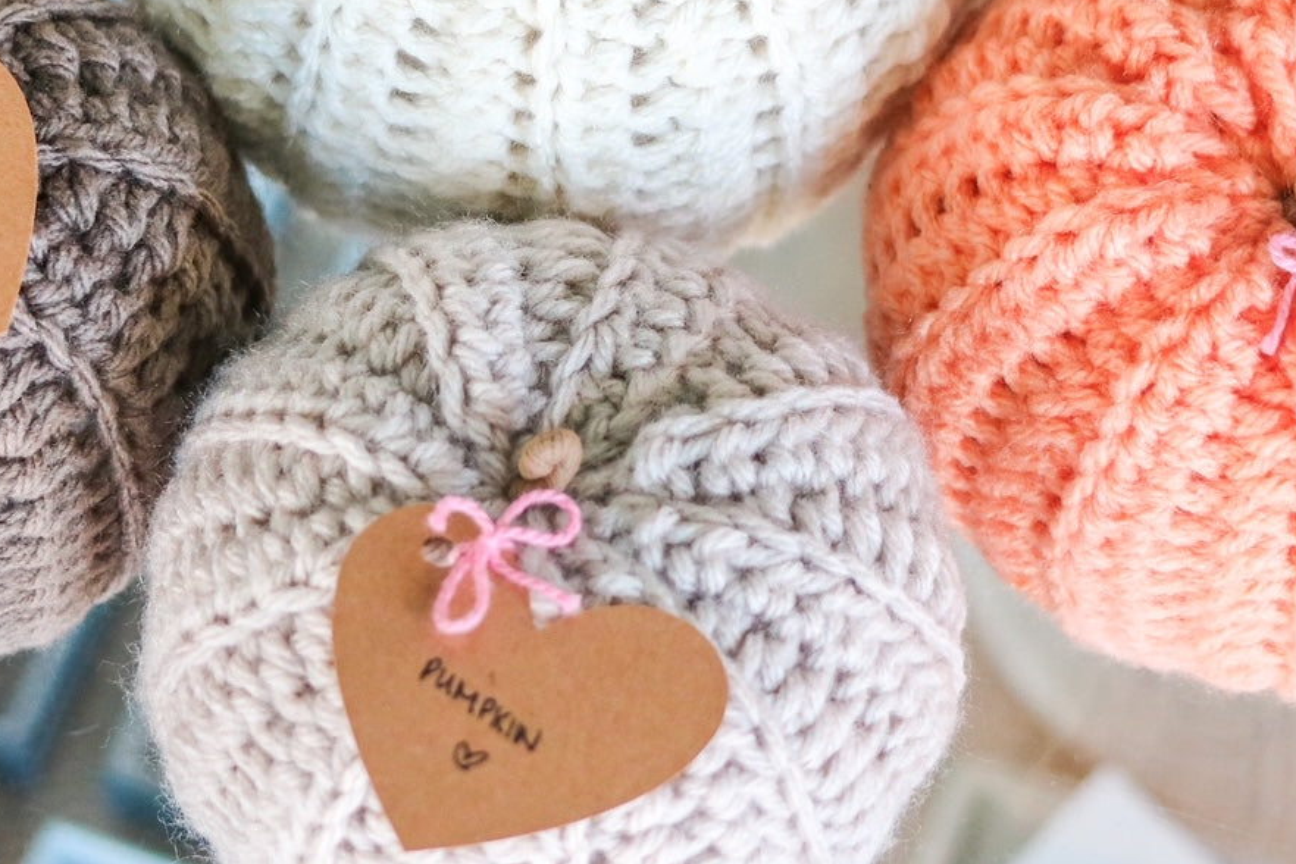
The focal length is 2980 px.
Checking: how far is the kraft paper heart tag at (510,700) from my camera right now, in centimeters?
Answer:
41 cm
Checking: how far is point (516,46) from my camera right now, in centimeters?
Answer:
46 cm
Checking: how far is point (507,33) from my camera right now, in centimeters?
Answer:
46 cm
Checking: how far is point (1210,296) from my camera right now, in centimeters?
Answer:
45 cm
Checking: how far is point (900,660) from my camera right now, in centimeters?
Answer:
44 cm
